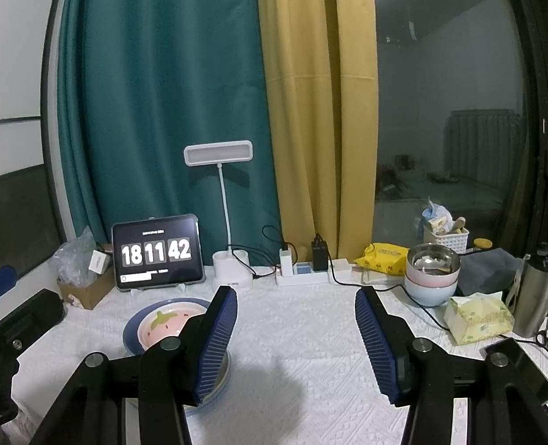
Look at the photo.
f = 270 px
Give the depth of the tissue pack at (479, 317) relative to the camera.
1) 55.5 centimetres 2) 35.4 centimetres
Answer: 2
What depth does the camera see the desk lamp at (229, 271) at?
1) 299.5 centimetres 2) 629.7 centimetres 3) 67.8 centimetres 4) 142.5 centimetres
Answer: 3
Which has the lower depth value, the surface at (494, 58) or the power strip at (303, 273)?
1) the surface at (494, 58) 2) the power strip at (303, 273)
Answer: 2
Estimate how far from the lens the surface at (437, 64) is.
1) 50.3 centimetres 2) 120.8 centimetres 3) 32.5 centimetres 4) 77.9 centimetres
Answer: 4
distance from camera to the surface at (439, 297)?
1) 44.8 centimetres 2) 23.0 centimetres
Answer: 1
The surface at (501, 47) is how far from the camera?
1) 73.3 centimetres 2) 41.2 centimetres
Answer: 1
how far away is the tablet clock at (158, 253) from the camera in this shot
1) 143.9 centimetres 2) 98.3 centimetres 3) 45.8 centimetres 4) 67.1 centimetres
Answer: 4
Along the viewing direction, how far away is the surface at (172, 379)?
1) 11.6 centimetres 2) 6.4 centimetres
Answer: 2
